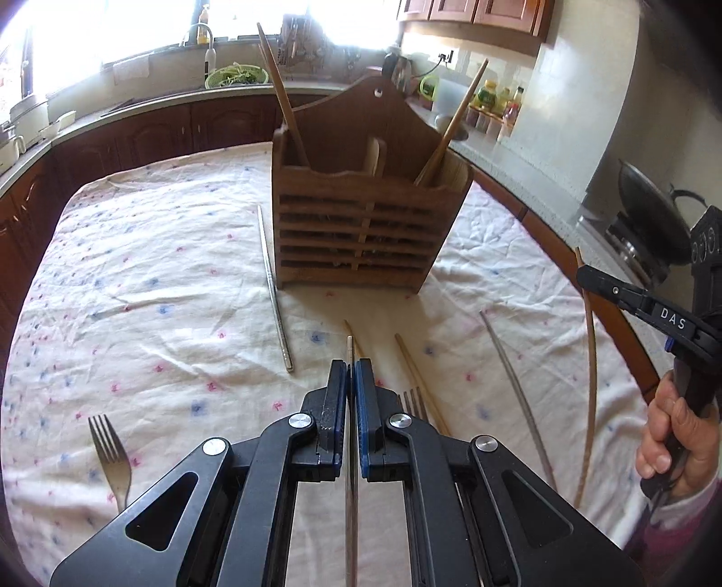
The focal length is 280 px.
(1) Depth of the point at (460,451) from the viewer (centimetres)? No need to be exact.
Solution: Looks like 6cm.
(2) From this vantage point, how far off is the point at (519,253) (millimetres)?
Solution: That's 369mm.
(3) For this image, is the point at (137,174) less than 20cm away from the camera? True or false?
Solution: false
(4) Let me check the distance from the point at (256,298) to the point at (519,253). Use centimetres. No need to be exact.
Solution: My estimate is 38cm.
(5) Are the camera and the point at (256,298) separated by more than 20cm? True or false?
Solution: true
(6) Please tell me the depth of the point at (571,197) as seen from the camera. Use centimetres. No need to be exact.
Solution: Close to 56cm.
